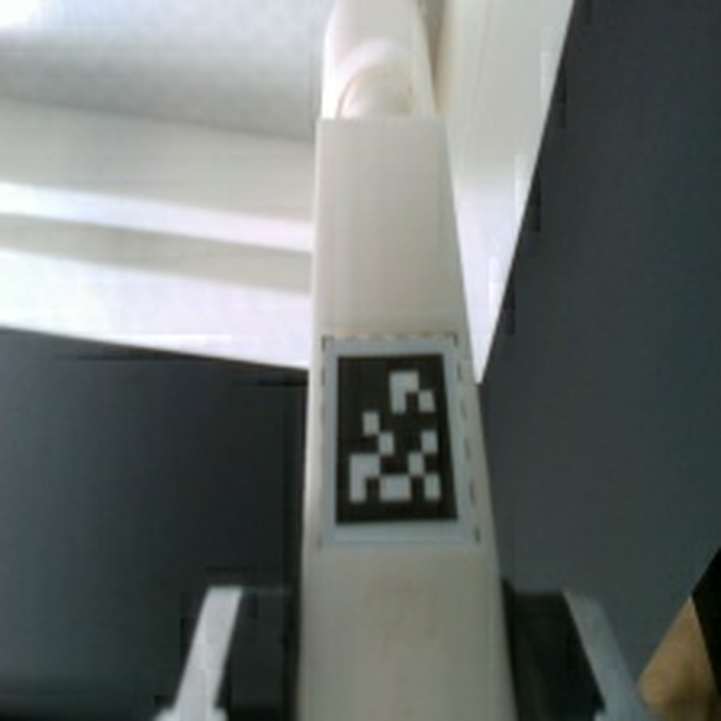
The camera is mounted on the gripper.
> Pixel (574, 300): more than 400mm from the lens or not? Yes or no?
no
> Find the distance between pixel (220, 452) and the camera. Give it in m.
Around 0.25m.
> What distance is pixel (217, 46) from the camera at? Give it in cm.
Pixel (217, 46) sits about 16cm away.
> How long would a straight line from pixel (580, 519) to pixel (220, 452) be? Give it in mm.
189mm
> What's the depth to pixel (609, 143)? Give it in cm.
About 18cm.
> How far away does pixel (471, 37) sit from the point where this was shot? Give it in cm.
The camera is 14cm from pixel (471, 37).
